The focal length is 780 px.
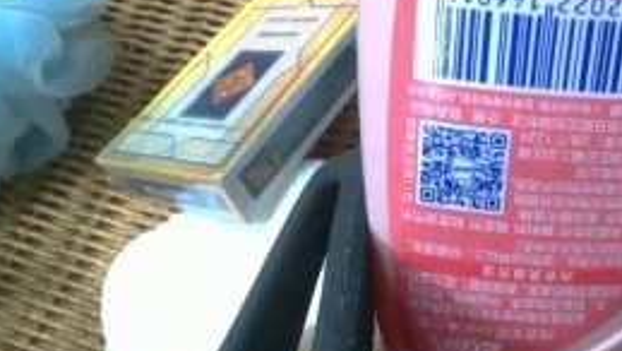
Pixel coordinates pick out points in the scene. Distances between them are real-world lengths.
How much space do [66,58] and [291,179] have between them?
10.5cm

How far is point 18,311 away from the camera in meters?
0.307

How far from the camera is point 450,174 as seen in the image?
0.096 m

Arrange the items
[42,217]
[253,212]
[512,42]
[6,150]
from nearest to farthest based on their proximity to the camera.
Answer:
[512,42] → [253,212] → [6,150] → [42,217]

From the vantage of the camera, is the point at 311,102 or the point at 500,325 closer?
the point at 500,325

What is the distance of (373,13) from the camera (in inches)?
3.77

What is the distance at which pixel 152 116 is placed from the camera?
0.885 ft

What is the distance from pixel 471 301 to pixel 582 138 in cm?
2.7

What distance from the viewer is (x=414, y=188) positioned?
9.9 centimetres

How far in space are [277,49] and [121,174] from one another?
63mm

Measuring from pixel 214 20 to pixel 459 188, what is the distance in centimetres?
25.2

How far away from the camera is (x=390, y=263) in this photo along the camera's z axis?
0.105 m

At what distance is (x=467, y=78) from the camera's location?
0.299 ft

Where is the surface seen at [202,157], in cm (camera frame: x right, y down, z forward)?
(-3.1, -0.5, 24.2)

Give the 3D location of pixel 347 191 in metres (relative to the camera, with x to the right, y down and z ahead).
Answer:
(0.005, 0.002, 0.112)

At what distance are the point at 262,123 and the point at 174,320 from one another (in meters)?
0.064

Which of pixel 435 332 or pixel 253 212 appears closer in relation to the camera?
pixel 435 332

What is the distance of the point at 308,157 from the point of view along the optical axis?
0.909 feet

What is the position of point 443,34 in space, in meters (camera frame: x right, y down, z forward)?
(0.015, -0.016, 0.091)

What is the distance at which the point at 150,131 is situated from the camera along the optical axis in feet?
0.863

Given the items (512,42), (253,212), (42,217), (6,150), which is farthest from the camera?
(42,217)
